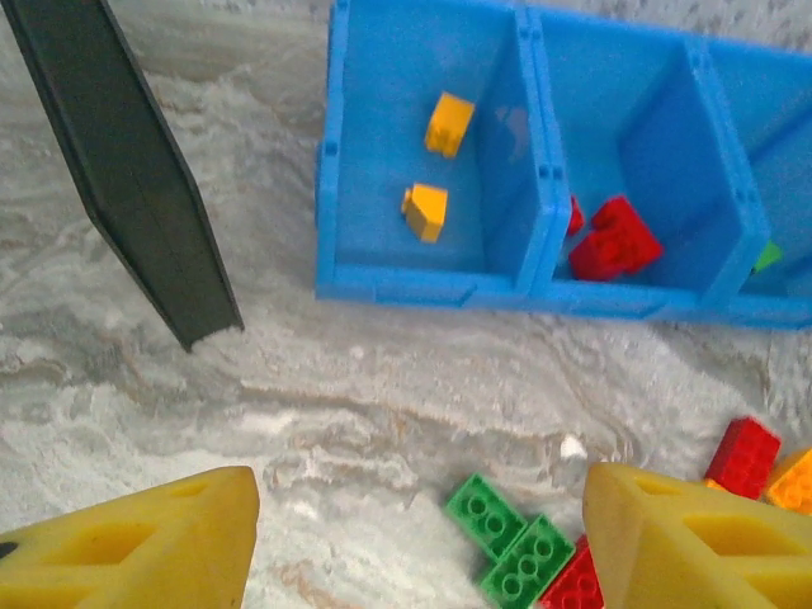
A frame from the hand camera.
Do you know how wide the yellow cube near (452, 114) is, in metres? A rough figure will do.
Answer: The yellow cube near (452, 114) measures 0.03 metres across.
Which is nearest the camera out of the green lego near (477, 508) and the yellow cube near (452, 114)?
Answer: Of the two, the green lego near (477, 508) and the yellow cube near (452, 114), the one nearest the camera is the green lego.
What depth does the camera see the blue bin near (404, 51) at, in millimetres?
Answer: The distance between the lens and the blue bin near (404, 51) is 430 millimetres.
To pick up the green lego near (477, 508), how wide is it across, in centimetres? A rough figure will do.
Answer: From the image, the width of the green lego near (477, 508) is estimated at 3 centimetres.
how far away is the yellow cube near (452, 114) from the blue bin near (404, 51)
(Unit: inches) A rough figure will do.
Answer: Measured in 3D, the distance from the blue bin near (404, 51) to the yellow cube near (452, 114) is 3 inches.
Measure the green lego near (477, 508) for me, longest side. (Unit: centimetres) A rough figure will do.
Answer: The object referred to as the green lego near (477, 508) is roughly 5 centimetres long.
